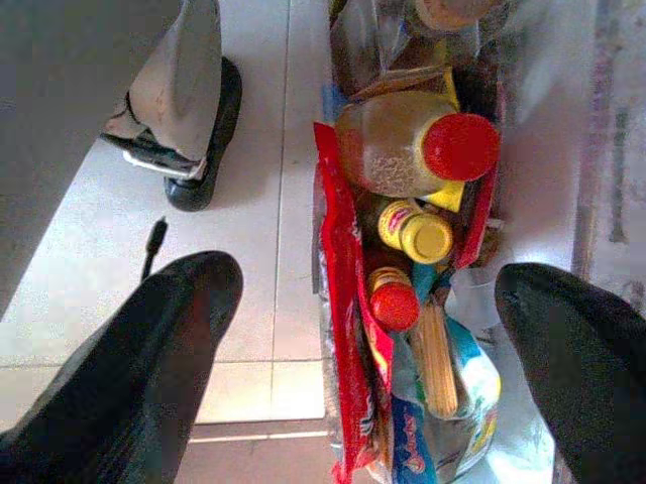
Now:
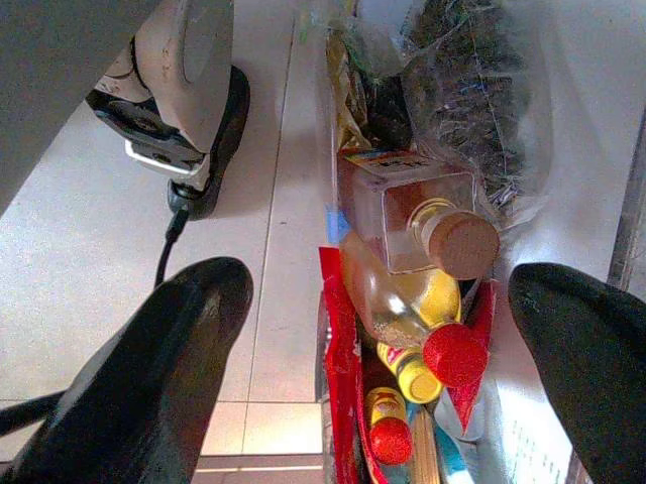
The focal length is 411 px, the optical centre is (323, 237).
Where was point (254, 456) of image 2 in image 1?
[284, 421]
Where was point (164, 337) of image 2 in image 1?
on the gripper
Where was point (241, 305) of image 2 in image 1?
on the gripper
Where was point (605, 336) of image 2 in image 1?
on the gripper
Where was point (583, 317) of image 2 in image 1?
on the gripper
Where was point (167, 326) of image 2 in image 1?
on the gripper
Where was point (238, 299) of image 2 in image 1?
on the gripper
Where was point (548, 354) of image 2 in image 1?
on the gripper
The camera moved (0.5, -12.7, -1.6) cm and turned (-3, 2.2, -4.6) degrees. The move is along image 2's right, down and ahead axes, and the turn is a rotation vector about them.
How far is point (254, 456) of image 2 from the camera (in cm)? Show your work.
In image 1: (284, 421)
Lens distortion: small
With the camera's turn undone = (284, 421) rotated by (3, -2.2, 4.6) degrees = (255, 392)
Shift in y = 392 − 456 = -64 px
Pixels from centre = 392 − 237 = 155 px
Depth = (focal length × move down − pixels from centre × move ahead) / shift = (411 × (-12.7) − 155 × (-1.6)) / (-64) = (-5219.7 − (-248)) / (-64) = -4971.7 / (-64) = 77.7 cm
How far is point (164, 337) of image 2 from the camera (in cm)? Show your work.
In image 1: it moves with the camera, so can't triangulate
Estimated depth ≈ 6.4 cm
